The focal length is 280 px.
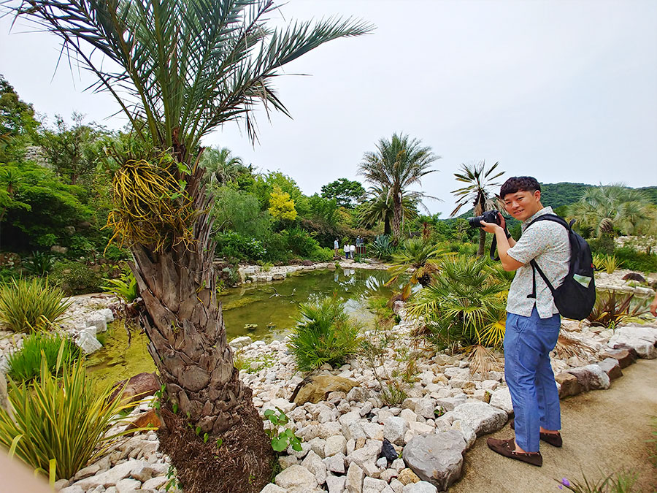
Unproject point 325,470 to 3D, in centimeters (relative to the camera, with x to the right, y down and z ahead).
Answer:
(-2, 157, 196)

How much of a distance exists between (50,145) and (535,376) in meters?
18.1

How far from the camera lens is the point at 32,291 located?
5.09 metres

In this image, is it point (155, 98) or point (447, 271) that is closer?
point (155, 98)

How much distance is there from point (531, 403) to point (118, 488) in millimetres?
2777

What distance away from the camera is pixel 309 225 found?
22.2 m

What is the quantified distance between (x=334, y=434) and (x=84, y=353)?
4740 millimetres

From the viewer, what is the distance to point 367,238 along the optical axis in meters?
25.2

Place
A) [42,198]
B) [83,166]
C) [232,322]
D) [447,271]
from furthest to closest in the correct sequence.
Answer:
[83,166]
[42,198]
[232,322]
[447,271]

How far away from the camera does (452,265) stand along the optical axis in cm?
439

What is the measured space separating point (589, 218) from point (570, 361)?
76.4 ft

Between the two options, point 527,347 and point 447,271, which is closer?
point 527,347

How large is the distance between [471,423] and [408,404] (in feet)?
2.00

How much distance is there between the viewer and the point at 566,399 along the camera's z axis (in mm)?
2576

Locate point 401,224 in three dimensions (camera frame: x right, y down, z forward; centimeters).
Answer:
(541, -161, 2061)

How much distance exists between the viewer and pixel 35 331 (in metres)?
4.58

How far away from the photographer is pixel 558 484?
67.0 inches

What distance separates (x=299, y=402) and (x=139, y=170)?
2.65 m

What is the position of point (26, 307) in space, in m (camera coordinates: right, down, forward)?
(-5.35, 1.07, 4.96)

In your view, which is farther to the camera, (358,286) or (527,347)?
(358,286)

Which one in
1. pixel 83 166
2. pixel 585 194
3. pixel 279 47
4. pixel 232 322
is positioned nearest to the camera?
pixel 279 47

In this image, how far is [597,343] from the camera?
3.85 m

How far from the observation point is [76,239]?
9.79 metres
